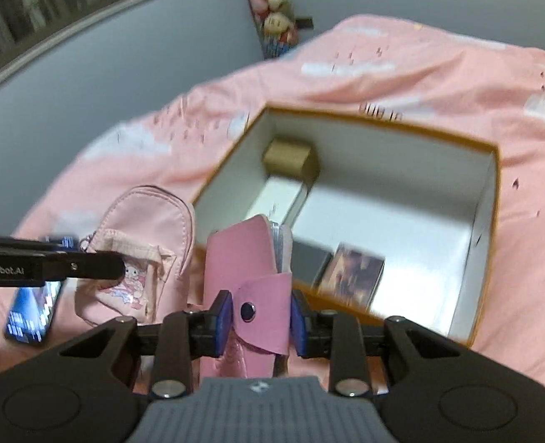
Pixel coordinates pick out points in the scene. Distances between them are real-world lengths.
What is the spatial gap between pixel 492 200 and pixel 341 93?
0.384m

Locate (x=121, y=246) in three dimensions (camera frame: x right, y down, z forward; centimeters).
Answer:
(-10.5, 1.8, 20.0)

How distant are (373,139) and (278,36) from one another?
72.16 inches

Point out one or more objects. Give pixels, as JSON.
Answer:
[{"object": "pink snap-flap card wallet", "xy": [250, 277]}]

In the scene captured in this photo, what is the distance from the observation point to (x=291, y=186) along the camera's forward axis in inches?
16.22

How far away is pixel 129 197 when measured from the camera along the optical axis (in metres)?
0.203

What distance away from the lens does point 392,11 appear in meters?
1.474

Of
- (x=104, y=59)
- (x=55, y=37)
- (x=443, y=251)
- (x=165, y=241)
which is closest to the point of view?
(x=165, y=241)

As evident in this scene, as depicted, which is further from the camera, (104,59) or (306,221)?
(104,59)

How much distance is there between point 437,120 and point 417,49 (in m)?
0.277

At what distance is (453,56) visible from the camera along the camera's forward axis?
0.476 meters

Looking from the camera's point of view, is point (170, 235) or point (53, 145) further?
point (53, 145)

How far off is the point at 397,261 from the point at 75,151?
1.380m

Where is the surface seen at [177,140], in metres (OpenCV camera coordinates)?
(-0.191, -0.164, 0.595)

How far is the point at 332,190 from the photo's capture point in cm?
42.4

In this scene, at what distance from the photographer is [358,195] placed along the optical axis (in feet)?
1.340

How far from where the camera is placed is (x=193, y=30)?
58.27 inches

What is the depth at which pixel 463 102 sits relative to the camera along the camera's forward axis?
17.74 inches
